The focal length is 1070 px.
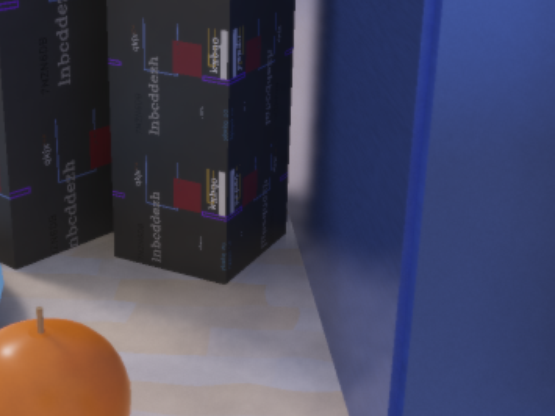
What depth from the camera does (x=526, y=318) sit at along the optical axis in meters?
0.368

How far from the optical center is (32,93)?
0.557m

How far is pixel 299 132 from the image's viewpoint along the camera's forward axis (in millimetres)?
613

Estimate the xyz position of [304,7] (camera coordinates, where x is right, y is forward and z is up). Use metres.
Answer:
(0.015, 0.587, 0.110)

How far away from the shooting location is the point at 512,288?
36.3 centimetres

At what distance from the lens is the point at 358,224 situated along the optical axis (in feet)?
1.437

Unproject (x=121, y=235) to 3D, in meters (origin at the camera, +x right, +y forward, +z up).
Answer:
(-0.086, 0.594, -0.015)

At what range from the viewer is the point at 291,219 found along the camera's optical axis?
652mm

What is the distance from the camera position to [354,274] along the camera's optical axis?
0.450m

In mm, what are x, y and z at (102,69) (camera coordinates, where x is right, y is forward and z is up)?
(-96, 589, 76)

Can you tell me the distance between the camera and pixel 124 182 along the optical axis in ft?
1.902

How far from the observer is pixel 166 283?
1.884 feet
